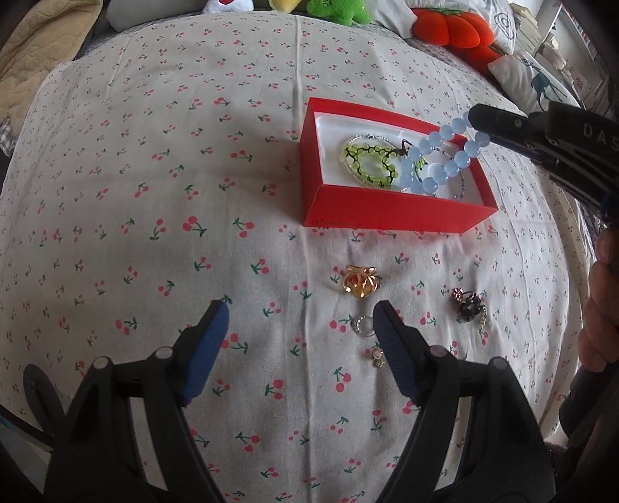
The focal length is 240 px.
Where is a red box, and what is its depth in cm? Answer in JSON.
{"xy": [344, 206], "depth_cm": 15.9}
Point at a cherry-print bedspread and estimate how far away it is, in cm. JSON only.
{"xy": [151, 194], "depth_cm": 16.5}
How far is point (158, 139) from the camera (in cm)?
18.9
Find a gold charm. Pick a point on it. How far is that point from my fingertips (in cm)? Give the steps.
Where the fingertips would meet: at (298, 306), depth: about 13.1 cm
Gold charm: at (359, 281), depth: about 17.4 cm
Ahead = object depth - fingertip depth = 17.4 - 13.1 = 4.3 cm
Right of the fingertips: about 4.6 cm
Down from the fingertips: about -0.6 cm
Total distance = sqrt(ahead^2 + right^2 + down^2) = sqrt(4.3^2 + 4.6^2 + (-0.6)^2) = 6.3 cm
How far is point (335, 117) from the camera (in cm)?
18.1
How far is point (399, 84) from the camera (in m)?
0.282
